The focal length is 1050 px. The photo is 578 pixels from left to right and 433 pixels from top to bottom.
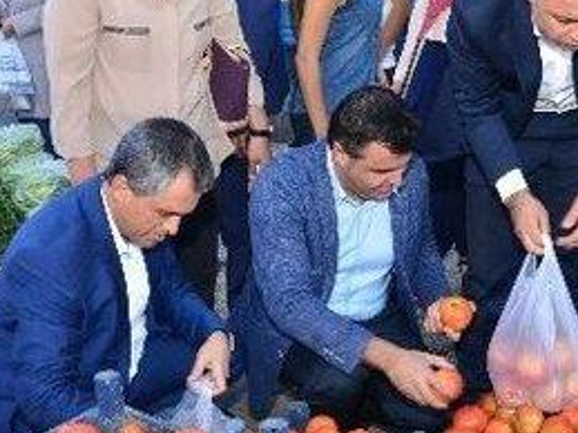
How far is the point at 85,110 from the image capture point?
4.12 m

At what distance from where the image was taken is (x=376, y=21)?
5.28 meters

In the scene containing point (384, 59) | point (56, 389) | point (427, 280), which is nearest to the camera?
point (56, 389)

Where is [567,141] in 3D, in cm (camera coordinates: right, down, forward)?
(108, -29, 401)

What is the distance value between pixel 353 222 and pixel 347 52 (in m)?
1.68

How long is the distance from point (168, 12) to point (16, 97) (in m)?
4.97

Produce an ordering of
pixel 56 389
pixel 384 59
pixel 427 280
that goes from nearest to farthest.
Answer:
pixel 56 389
pixel 427 280
pixel 384 59

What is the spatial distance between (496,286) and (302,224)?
3.48ft

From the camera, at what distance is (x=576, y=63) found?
3.76m

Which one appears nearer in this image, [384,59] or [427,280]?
[427,280]

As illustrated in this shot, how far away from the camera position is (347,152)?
11.1ft

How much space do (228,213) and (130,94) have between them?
0.82m

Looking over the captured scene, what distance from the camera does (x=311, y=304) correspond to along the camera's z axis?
11.6ft

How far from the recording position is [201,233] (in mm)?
4537

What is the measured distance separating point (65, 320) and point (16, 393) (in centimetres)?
31

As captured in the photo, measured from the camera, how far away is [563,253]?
13.5 ft

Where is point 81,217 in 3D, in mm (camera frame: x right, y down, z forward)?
(-624, 7, 3289)

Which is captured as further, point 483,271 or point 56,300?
point 483,271

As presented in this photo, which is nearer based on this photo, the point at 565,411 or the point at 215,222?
the point at 565,411

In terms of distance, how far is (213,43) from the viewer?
14.3 feet

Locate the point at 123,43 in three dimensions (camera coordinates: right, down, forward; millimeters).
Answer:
(-605, -638, 4064)

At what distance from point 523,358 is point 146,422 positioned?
129 cm

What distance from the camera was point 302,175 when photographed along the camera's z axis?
3.65 metres
